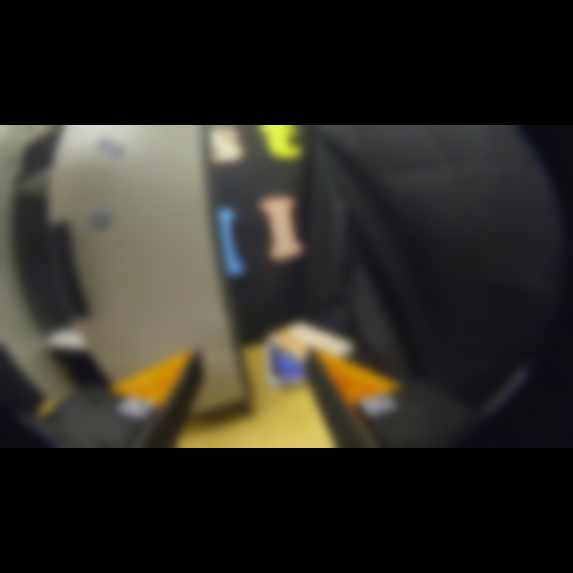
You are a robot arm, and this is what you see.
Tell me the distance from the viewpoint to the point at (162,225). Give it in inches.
8.9 inches
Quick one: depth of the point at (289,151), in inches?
31.4 inches
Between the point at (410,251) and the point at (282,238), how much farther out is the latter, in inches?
8.5 inches
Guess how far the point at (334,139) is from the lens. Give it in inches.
28.9 inches
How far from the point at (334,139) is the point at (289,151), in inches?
9.3 inches
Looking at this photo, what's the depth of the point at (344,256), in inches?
37.2 inches
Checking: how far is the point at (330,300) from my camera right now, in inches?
38.8 inches
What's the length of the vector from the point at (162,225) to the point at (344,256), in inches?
33.2 inches
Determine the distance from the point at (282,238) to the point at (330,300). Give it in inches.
15.7 inches
